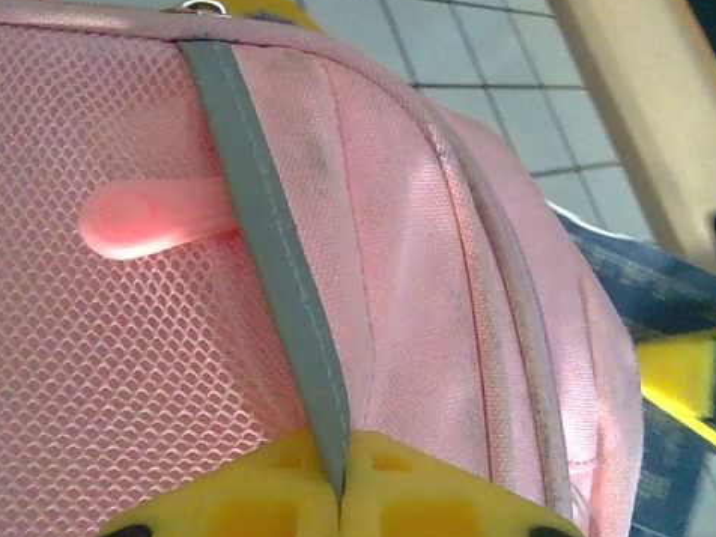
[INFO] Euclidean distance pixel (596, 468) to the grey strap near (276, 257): 135 millimeters
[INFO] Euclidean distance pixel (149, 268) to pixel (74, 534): 49 millimeters
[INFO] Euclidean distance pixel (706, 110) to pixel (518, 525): 780 millimeters
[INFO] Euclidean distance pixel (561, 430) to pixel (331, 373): 88 millimeters
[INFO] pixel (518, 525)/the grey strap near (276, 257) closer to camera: Pixel (518, 525)
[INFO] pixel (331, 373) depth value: 87 millimeters
